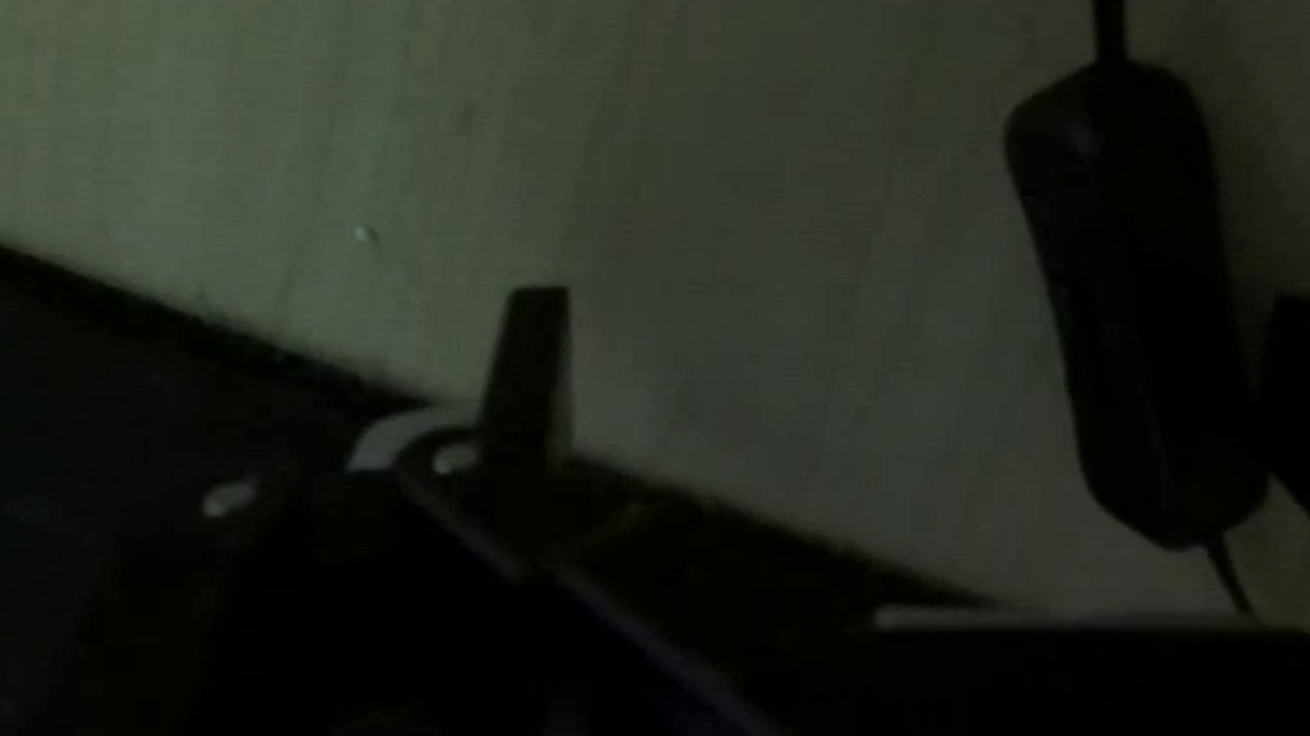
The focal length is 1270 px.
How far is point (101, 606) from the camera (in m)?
0.09
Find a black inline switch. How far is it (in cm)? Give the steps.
Location: (1109, 153)
Endpoints: (1088, 67), (1202, 541)
Apparent size = sqrt((1202 - 1088)**2 + (541 - 67)**2) = 488 px
Physical size ~ 5.9 cm
Distance from the camera = focal length * physical size / apparent size = 1270 * 5.9 / 488 = 15.4 cm
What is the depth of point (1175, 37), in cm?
15.1
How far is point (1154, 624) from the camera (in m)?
0.10
